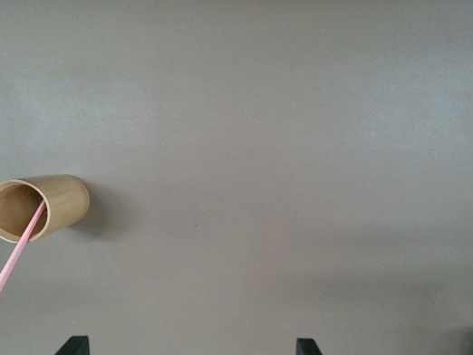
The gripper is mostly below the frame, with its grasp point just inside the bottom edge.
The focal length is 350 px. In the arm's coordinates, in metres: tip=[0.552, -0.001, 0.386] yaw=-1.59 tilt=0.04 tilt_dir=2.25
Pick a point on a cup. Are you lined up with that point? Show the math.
Cup: pixel (13, 201)
Spot straight below the gripper: (218, 221)
Error right in the image ≈ -0.274 m
Error up in the image ≈ 0.042 m
Image right, in the arm's axes = (cos(yaw), sin(yaw)) = (cos(-1.59), sin(-1.59)) = (-0.019, -1.000)
Image up, in the arm's axes = (-sin(yaw), cos(yaw)) = (1.000, -0.019)
Move = error right * image right + error up * image up = -0.274 * (-0.019, -1.000) + 0.042 * (1.000, -0.019) = (0.047, 0.273) m
Target = tip + move = (0.552, -0.001) + (0.047, 0.273) = (0.599, 0.272) m
Length of the move = sqrt(0.047^2 + 0.273^2) = 0.277 m
Lined up (within 0.02 m)? 0.277 >= 0.02, so no
